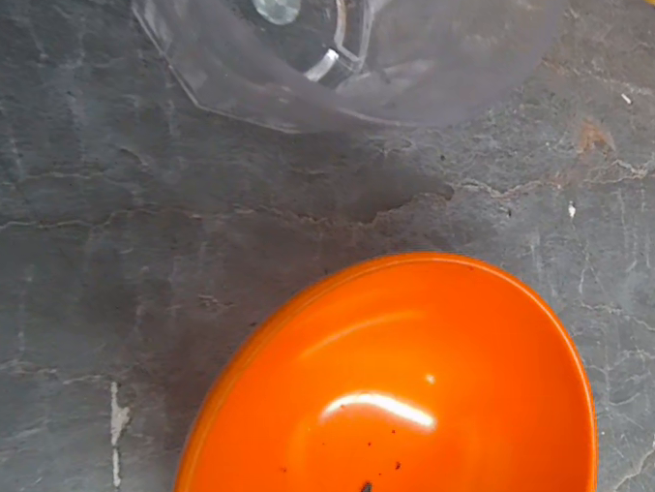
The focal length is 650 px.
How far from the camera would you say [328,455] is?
0.20 metres

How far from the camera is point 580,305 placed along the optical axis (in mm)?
242

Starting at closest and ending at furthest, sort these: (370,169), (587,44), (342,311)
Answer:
(342,311)
(370,169)
(587,44)

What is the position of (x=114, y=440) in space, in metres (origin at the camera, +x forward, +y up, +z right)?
(0.192, -0.048, -0.052)

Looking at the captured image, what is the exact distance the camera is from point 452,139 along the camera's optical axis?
0.730 ft

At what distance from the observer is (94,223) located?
190mm

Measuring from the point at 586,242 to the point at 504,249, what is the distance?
1.58 inches

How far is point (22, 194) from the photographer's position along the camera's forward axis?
0.607 ft

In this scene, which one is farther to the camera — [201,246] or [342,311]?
[201,246]

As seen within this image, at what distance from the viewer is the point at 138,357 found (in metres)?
0.19

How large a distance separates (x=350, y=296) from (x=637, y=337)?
0.16m

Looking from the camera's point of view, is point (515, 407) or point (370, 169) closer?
point (515, 407)

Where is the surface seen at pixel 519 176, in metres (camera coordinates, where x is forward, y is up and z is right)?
(0.231, 0.024, 0.071)

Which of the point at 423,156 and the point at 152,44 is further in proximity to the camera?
the point at 423,156

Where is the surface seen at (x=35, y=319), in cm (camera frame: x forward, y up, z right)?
(18.6, -1.7, -6.7)

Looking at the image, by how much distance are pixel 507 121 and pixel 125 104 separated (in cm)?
12.1

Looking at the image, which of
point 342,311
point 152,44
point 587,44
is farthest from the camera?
point 587,44

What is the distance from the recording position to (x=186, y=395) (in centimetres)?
19.8

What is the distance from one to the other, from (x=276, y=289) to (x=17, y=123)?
7.2cm

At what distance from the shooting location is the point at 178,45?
0.639 feet

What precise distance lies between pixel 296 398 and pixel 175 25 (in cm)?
10.0

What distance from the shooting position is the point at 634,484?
254 millimetres

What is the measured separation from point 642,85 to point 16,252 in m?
0.22
